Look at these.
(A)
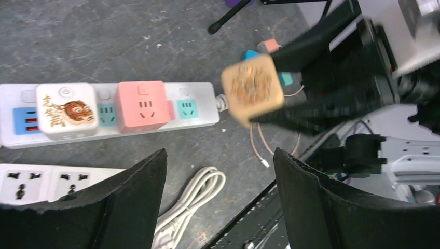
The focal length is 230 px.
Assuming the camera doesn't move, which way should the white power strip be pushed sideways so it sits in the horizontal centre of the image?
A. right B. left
A.

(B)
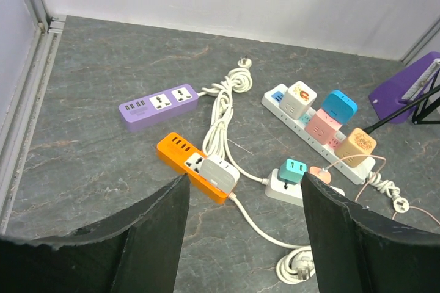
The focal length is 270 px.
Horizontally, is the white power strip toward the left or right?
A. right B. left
A.

